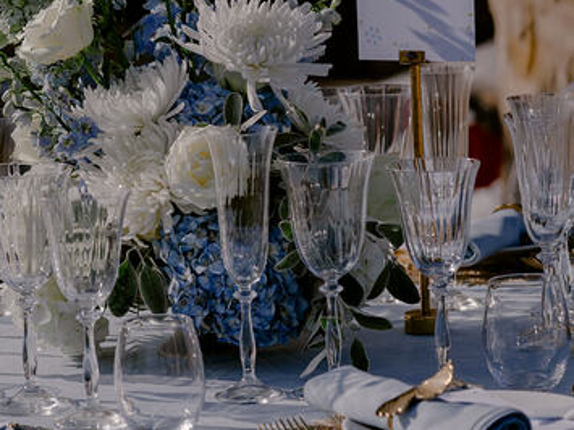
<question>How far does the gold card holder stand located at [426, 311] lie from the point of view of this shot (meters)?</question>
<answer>1.784 m.</answer>
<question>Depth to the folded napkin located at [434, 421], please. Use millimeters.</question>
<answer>1438 mm.</answer>
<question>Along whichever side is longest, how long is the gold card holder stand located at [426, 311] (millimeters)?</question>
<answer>227 mm.</answer>
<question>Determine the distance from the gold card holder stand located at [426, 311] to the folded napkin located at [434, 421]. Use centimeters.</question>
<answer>34.9 cm.</answer>
